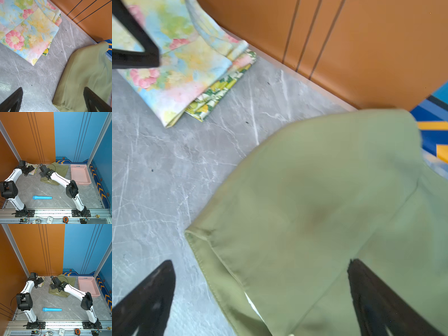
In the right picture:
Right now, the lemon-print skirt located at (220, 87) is 32.6 cm from the gripper tips.
